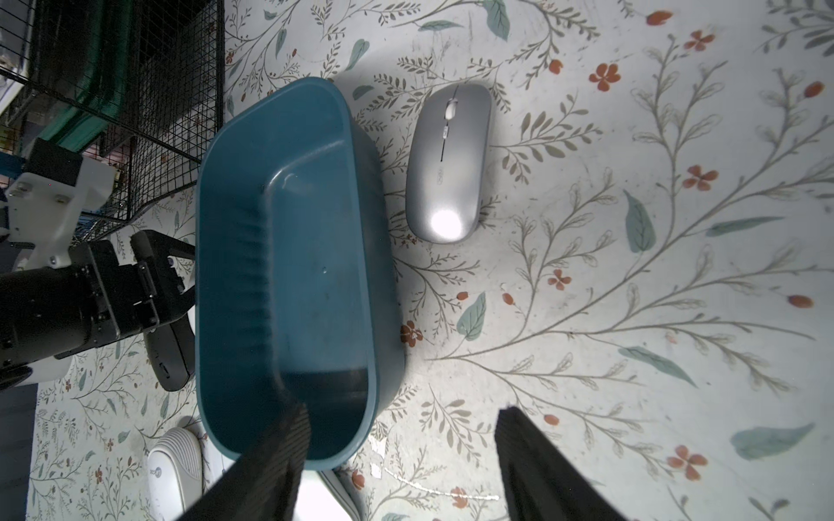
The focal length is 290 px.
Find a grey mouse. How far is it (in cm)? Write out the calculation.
Position in the image: (447, 156)
Endpoints: (436, 243), (456, 85)
Apparent span = √((456 - 436)² + (243 - 85)²) = 159 px
True span ≈ 11.0 cm
Distance = focal length × true span / apparent span = 290 × 11.0 / 159 = 20.1 cm
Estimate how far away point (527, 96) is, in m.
0.208
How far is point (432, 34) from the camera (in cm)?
24.7
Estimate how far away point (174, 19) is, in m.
0.441
